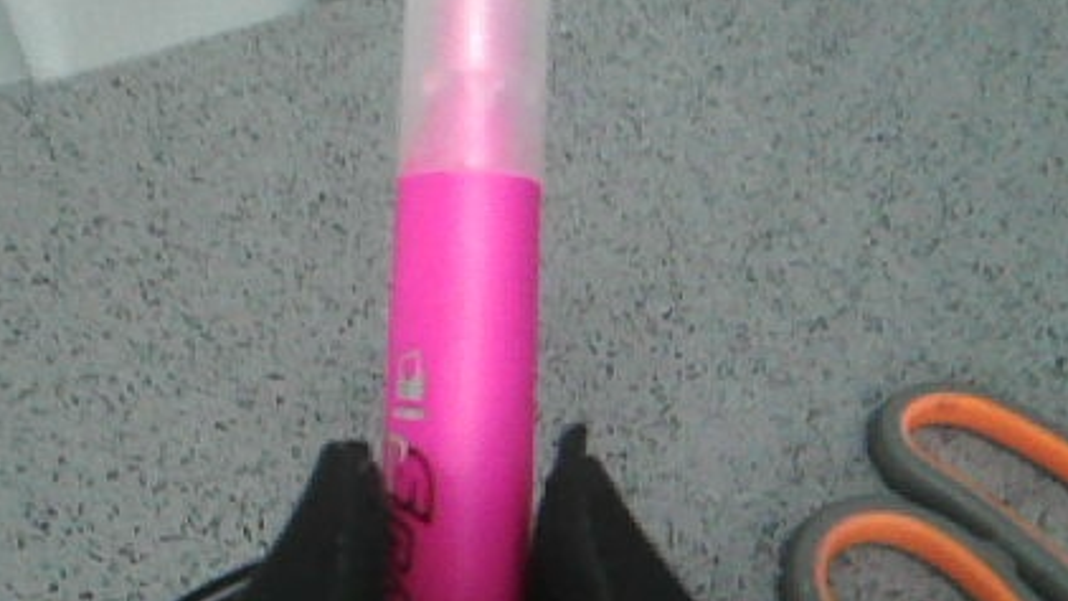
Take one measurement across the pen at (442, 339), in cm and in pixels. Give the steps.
Physical span ≈ 1.3 cm
Edge pixels: (389, 338), (536, 342)
Apparent span = √((536 - 389)² + (342 - 338)²) = 147 px
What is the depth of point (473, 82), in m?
0.117
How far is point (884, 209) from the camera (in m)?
0.333
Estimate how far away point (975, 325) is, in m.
0.305
